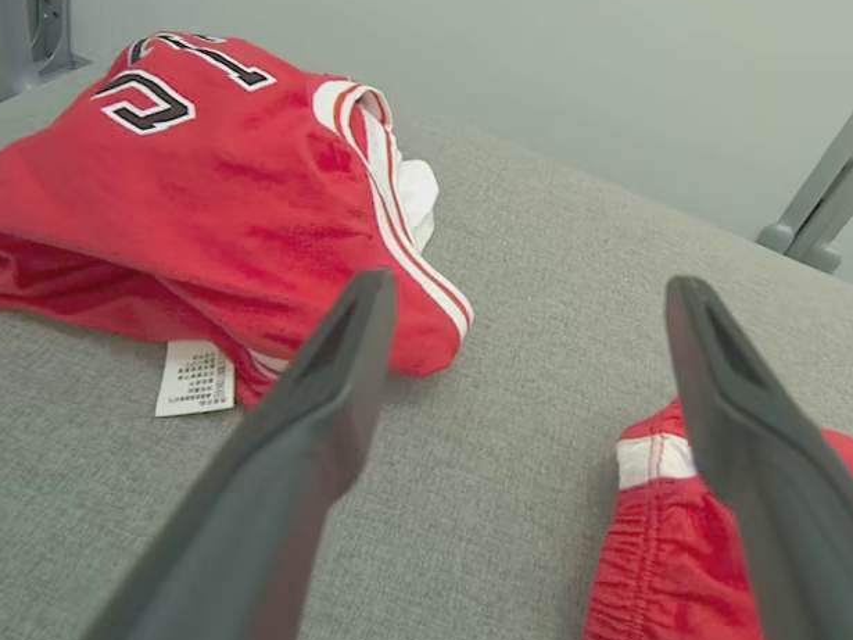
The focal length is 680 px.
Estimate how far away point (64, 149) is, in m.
0.223
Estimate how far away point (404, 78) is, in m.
0.847
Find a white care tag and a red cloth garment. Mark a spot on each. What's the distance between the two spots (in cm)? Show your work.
White care tag: at (199, 369), depth ≈ 23.9 cm
Red cloth garment: at (174, 221), depth ≈ 22.0 cm
Offset across the image ≈ 5.2 cm
Depth offset = 23.9 − 22.0 = 1.9 cm
Distance = √(offset across the image² + depth offset²) = √(5.2² + 1.9²) = 5.5 cm
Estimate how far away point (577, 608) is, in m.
0.227
